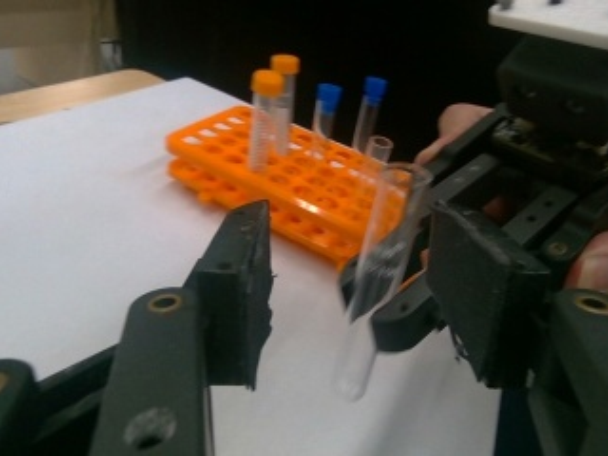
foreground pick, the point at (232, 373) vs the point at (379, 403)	The point at (232, 373)
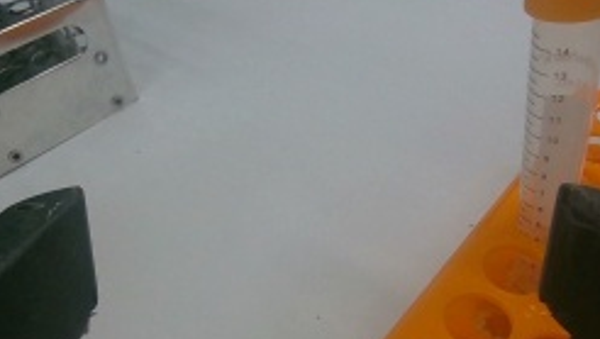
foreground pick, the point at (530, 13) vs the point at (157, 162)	The point at (530, 13)
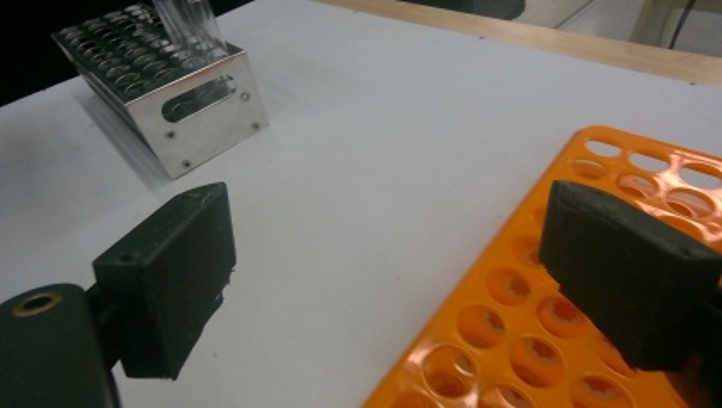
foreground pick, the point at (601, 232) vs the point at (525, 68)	The point at (601, 232)
